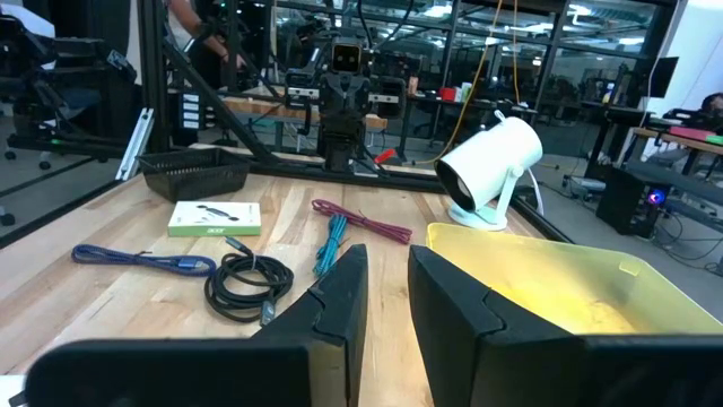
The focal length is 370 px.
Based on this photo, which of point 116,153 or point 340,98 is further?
point 116,153

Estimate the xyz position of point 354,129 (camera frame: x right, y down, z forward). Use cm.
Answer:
(-1.2, -14.1, 72.2)

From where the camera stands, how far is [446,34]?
392.0cm

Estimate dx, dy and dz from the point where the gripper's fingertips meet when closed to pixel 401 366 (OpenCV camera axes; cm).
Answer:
(2.5, 12.4, 20.5)

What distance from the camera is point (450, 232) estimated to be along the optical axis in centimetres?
45.3

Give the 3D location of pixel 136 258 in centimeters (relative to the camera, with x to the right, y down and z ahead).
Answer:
(-25.0, 6.4, 40.5)

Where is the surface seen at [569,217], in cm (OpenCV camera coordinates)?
(179.7, 14.0, 311.6)

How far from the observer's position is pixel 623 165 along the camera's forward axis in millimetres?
3039

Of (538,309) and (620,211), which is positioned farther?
(620,211)

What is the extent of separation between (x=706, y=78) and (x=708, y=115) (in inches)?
64.31

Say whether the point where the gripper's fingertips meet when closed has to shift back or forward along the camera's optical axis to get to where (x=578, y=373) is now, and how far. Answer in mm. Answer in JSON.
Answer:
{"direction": "back", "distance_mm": 71}

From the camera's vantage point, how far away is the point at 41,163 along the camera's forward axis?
2804 millimetres

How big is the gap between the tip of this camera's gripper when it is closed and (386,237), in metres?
0.45

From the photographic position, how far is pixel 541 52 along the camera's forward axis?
4107 mm

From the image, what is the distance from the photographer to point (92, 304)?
33.7 cm

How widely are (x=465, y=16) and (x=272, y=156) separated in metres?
3.95

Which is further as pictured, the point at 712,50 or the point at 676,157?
the point at 712,50

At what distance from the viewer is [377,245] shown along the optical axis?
521mm

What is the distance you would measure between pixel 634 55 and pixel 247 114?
4.59 m

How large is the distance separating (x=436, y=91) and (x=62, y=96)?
351.9 cm

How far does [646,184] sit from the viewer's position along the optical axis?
8.943 feet

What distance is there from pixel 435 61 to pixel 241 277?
4.04 meters

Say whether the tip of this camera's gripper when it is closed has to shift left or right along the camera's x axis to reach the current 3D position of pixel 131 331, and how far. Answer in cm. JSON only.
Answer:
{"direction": "left", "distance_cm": 20.7}

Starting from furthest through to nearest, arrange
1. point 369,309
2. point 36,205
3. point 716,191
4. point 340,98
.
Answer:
point 716,191
point 36,205
point 340,98
point 369,309

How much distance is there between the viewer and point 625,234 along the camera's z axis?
113.56 inches

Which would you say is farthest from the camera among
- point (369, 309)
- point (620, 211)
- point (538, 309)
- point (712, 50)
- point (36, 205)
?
point (712, 50)

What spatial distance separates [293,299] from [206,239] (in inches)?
6.71
